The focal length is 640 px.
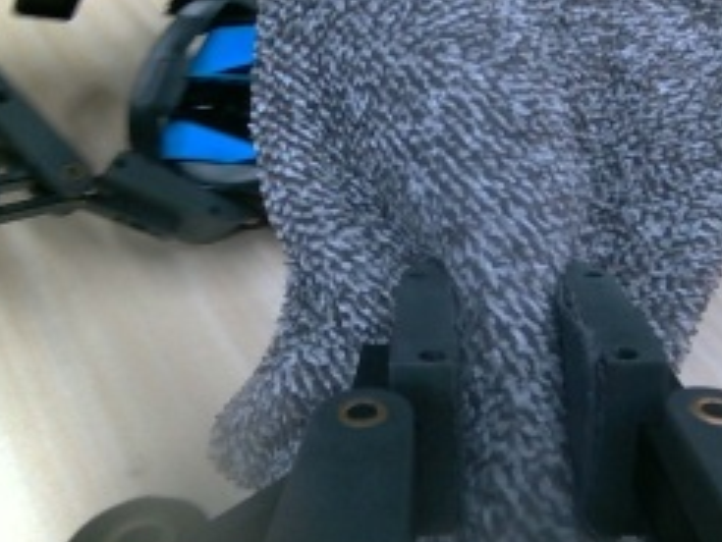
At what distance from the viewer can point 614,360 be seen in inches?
2.75

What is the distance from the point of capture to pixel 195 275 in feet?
0.67

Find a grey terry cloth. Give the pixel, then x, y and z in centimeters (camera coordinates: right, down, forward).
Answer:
[514,110], at (2.6, -2.7, 10.5)

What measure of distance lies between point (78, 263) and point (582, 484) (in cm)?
18.2

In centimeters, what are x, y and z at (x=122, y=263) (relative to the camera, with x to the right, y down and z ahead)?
(-7.4, -0.2, 21.2)

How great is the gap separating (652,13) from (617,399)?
90 millimetres

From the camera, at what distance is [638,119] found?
11.3 centimetres

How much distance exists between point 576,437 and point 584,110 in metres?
0.07

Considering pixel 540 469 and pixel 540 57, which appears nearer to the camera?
pixel 540 469

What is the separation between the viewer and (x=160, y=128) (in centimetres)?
19.7

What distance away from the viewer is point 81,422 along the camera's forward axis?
0.626 feet

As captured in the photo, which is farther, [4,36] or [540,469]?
[4,36]

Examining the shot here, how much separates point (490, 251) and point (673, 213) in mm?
36

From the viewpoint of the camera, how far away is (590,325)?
0.252ft

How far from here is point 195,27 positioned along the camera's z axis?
0.685ft

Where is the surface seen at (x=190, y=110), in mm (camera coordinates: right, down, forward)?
(-51, -48, 201)

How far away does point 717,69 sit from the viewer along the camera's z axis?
0.373 feet
